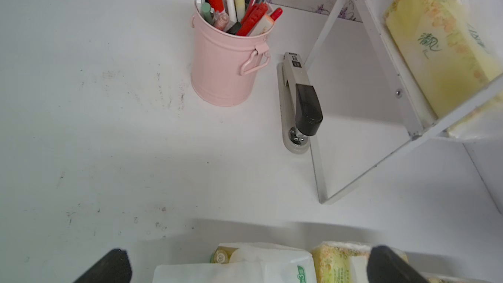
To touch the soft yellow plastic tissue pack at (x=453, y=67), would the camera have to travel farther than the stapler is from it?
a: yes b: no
b

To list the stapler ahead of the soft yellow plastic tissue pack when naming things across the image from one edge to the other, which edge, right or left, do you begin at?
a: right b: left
b

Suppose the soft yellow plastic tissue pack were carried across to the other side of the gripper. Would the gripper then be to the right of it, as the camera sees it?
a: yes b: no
a

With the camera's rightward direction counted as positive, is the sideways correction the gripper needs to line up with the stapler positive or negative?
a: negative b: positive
b

